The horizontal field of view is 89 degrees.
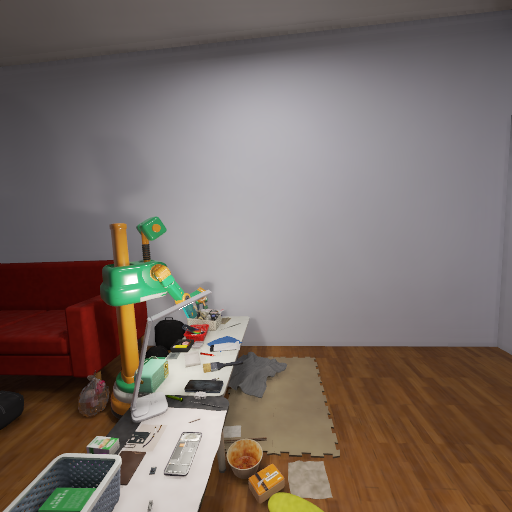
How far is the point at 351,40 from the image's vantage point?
6.436 feet

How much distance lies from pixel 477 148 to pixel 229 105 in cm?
193.0

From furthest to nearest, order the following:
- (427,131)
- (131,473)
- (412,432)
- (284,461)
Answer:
(427,131)
(412,432)
(284,461)
(131,473)

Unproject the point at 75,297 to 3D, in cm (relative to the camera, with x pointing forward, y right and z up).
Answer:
(212.8, -147.5, -33.9)

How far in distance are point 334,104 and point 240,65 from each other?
0.802 m

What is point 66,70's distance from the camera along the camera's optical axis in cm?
218.7

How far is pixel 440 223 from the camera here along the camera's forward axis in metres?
2.048

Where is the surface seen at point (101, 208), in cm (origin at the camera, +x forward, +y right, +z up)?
(229.4, -136.1, 41.8)

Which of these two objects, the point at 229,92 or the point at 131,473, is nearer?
the point at 131,473

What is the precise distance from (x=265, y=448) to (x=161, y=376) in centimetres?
59.3

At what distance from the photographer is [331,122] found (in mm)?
2039

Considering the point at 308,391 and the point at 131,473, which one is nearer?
the point at 131,473

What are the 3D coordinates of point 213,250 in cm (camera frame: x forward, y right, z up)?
(224.3, -36.6, 4.7)

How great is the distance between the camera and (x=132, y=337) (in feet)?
4.781

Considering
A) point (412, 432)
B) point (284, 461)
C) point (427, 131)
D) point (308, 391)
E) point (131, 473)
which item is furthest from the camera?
point (427, 131)

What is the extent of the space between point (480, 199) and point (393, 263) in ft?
2.601

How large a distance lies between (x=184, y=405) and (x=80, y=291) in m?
1.580

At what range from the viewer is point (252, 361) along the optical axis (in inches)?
78.32

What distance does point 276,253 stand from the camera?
7.202 feet

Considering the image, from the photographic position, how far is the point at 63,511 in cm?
63.0

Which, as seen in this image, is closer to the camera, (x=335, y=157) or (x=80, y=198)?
(x=335, y=157)

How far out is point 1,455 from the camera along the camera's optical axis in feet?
4.118

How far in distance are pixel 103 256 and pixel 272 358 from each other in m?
1.728
